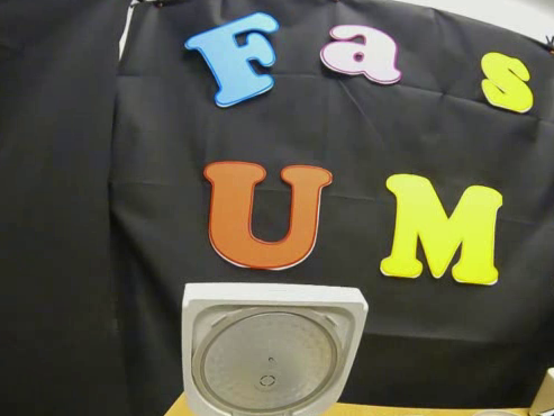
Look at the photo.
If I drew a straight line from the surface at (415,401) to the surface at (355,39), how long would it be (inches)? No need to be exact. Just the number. 47
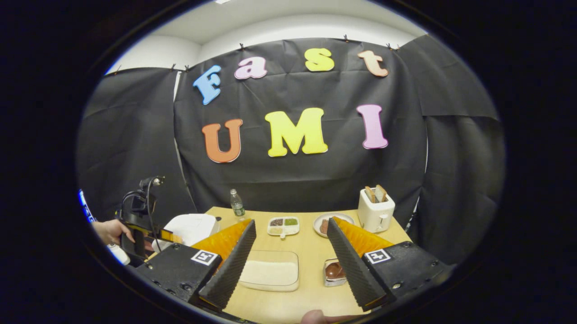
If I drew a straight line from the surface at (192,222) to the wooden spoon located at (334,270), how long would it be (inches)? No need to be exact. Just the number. 22
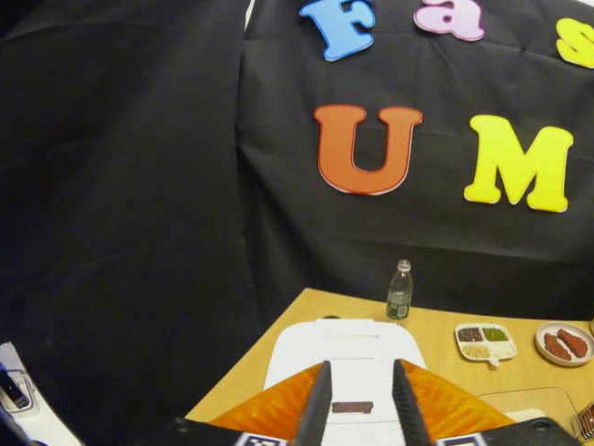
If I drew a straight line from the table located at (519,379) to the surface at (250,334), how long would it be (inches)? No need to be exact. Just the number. 36
